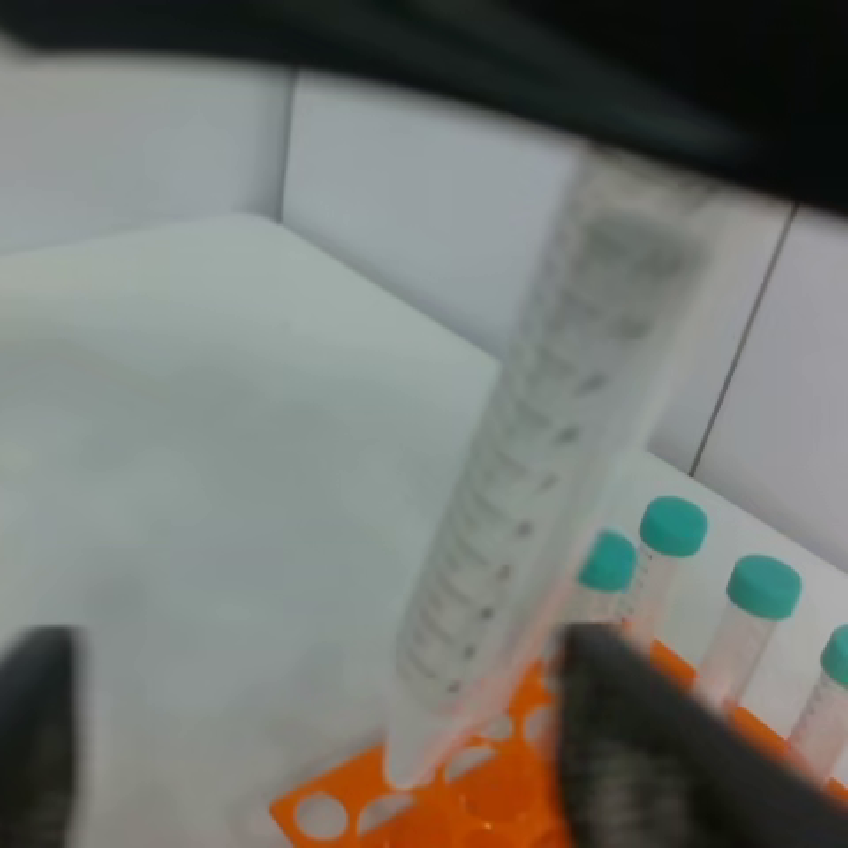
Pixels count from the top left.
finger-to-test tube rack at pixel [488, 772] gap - 28.0 cm
